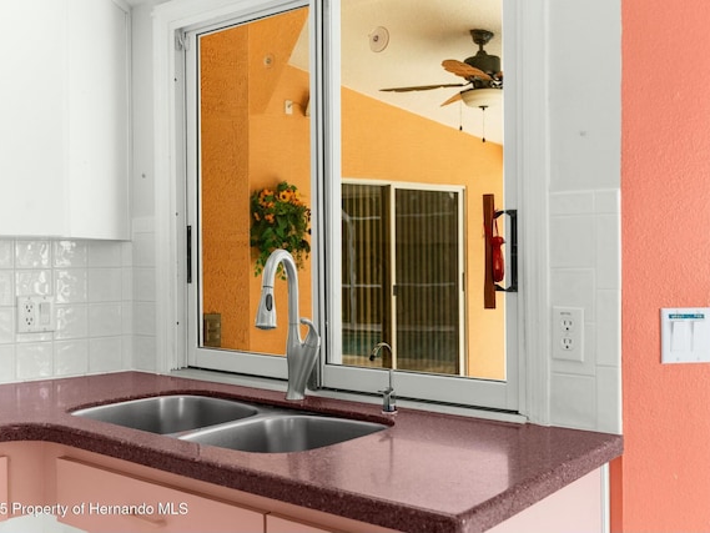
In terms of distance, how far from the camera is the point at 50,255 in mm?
2336

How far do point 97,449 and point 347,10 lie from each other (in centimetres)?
141

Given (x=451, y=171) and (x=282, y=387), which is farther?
(x=451, y=171)

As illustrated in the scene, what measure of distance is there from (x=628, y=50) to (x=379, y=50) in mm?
1362

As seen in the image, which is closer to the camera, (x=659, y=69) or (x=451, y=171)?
(x=659, y=69)

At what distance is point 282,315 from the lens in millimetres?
2662

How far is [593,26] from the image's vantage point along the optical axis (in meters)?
1.52

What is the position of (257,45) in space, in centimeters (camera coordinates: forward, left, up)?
(255, 34, 76)

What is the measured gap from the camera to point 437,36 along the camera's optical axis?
7.72 ft

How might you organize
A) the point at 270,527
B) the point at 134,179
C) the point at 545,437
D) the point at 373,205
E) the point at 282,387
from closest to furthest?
the point at 270,527
the point at 545,437
the point at 282,387
the point at 134,179
the point at 373,205

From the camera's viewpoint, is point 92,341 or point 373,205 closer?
point 92,341

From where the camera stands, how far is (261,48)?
8.36ft

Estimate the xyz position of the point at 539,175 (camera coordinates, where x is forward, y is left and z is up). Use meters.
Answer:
(1.58, -0.40, 0.19)

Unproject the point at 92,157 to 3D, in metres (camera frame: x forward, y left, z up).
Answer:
(2.30, 0.81, 0.34)

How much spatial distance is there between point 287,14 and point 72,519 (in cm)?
150

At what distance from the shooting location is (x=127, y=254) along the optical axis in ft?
8.16

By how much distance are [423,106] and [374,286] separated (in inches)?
27.6

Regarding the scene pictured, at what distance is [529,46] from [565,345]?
644mm

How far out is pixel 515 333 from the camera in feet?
5.37

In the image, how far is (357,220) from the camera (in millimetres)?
2646

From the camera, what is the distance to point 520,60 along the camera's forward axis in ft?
5.28

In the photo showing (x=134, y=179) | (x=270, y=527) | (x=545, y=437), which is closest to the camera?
(x=270, y=527)

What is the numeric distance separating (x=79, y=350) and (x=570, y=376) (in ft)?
5.26
